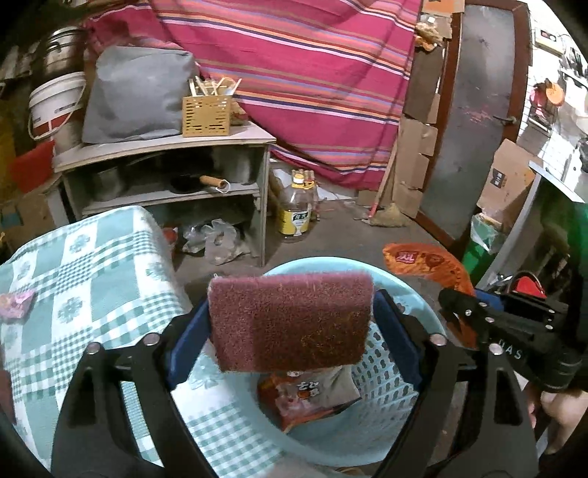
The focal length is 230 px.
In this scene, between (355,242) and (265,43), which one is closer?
(265,43)

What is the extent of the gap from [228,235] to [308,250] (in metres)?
0.41

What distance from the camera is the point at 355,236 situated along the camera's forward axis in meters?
1.29

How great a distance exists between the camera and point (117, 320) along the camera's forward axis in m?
0.19

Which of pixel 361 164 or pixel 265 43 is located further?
pixel 361 164

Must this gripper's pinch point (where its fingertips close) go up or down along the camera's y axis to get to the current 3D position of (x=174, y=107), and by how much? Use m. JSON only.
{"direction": "up", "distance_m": 0.441}

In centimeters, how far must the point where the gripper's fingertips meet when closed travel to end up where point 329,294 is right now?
3.5

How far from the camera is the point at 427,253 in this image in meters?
0.16

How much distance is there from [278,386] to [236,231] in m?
0.73

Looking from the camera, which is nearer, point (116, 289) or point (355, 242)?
point (116, 289)

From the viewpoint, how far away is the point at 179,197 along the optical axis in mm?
700

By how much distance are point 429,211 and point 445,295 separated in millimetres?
1529

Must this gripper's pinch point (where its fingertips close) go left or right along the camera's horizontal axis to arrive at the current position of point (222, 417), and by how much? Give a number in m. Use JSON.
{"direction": "left", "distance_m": 0.060}

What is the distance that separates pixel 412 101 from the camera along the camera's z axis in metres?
1.22

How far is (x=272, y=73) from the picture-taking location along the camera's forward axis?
830 mm

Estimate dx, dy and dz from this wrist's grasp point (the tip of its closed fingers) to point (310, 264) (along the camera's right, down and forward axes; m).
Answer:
(0.022, 0.005, 0.162)

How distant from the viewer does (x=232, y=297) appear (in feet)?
0.31

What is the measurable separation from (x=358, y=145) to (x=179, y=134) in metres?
1.01

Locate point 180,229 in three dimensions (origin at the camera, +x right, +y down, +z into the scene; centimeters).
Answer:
(-48.1, -1.8, 87.8)

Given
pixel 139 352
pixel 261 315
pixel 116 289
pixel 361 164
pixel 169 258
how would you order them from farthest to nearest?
pixel 361 164 > pixel 169 258 > pixel 116 289 > pixel 261 315 > pixel 139 352

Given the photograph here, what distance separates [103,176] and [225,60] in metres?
0.68

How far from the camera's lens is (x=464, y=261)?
2.758 feet

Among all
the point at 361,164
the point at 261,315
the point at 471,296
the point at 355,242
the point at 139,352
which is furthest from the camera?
the point at 361,164

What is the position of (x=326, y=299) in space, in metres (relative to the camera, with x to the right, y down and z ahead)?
(0.015, 0.030, 0.100)

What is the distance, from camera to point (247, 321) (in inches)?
3.78

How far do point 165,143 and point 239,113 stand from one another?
13.41 inches

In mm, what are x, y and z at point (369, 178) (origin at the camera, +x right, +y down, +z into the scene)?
(516, -384, 1466)
